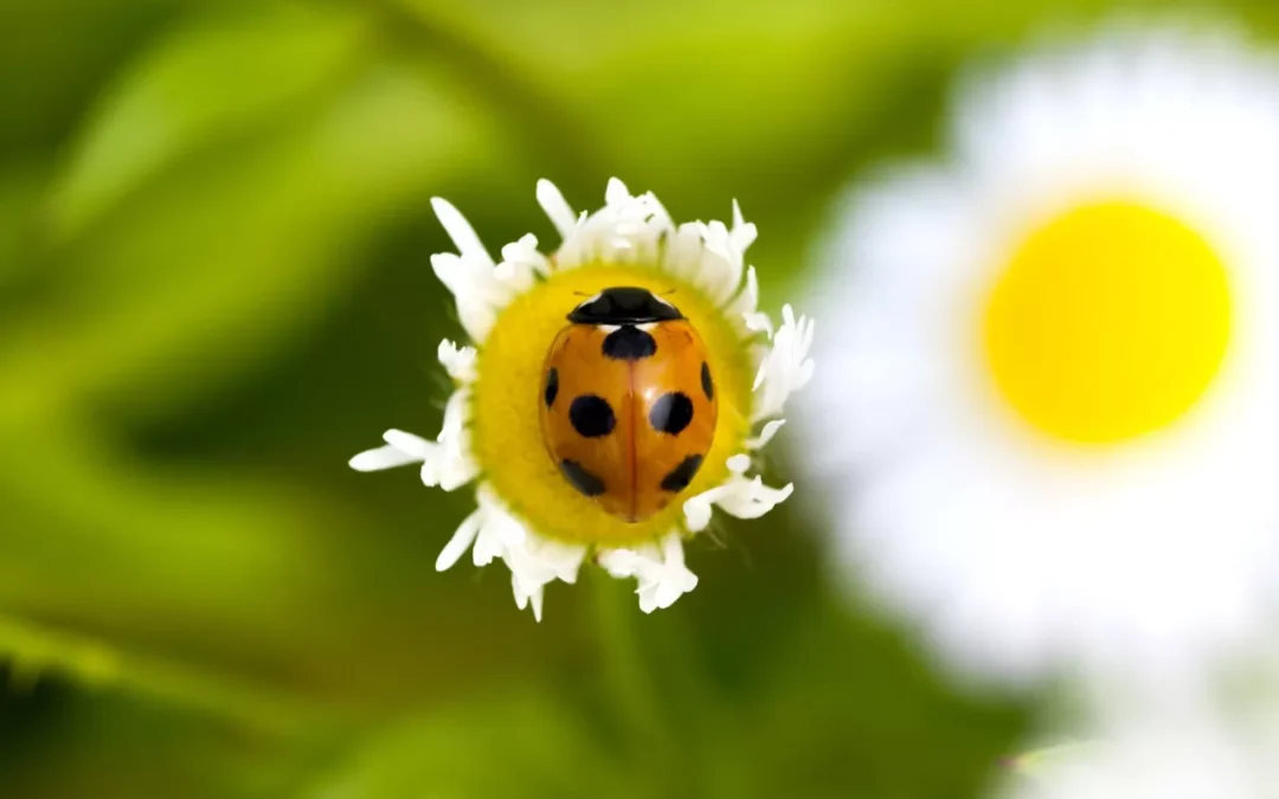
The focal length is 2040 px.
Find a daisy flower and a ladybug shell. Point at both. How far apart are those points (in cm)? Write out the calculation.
Daisy flower: pixel (520, 392), depth ≈ 6.2 cm
Ladybug shell: pixel (629, 413), depth ≈ 6.2 cm
Difference in the image plane ≈ 0.3 cm
Depth difference = 6.2 - 6.2 = 0.0 cm
Total distance = √(difference in the image plane² + depth difference²) = √(0.3² + 0.0²) = 0.3 cm
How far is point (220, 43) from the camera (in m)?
0.081
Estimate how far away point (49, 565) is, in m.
0.089
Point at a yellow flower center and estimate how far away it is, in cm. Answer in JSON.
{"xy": [524, 395], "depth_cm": 6.2}
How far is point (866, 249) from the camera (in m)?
0.089
